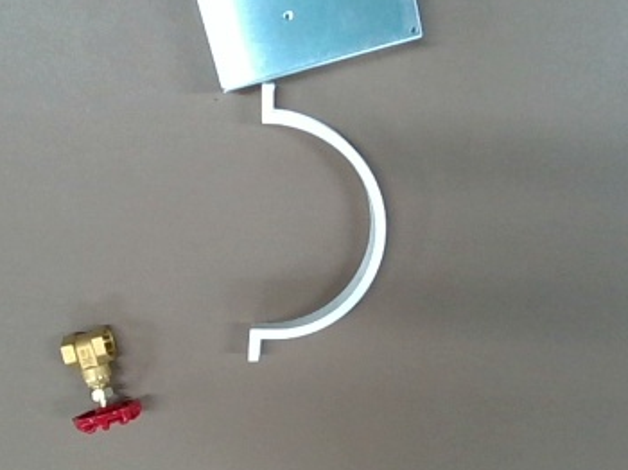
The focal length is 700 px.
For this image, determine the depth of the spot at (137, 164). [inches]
about 19.4 in
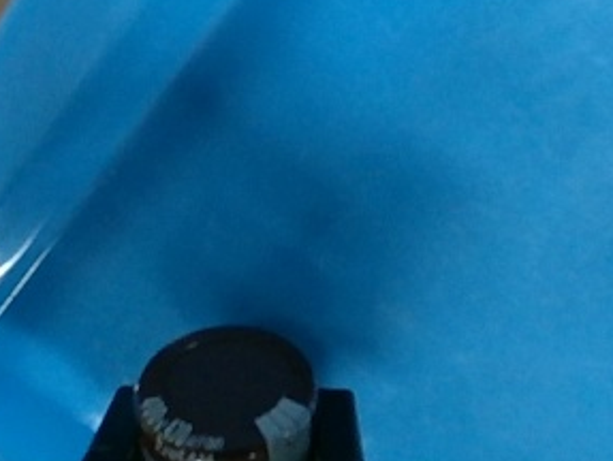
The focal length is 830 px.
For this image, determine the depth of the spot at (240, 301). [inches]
about 6.3 in
